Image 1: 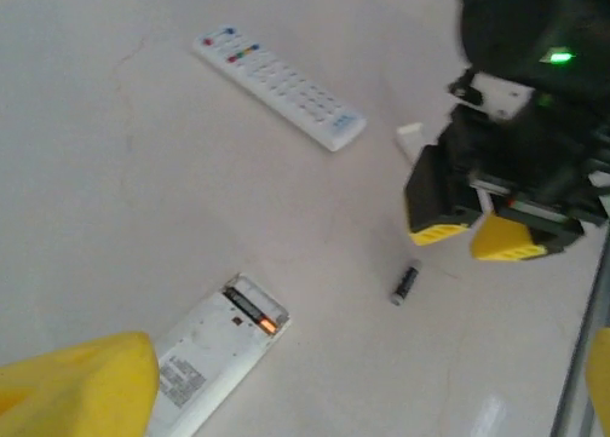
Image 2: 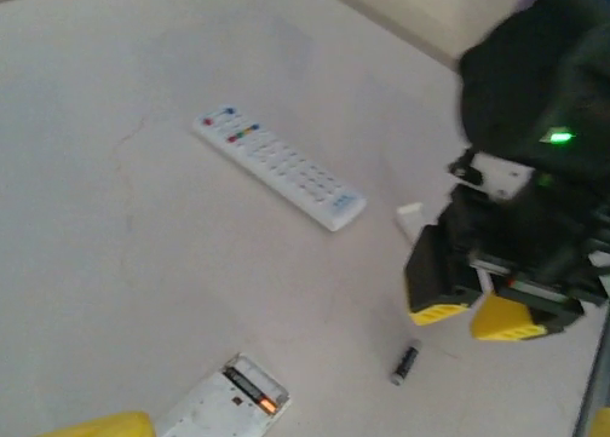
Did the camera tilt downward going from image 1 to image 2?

no

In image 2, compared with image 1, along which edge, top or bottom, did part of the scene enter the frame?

top

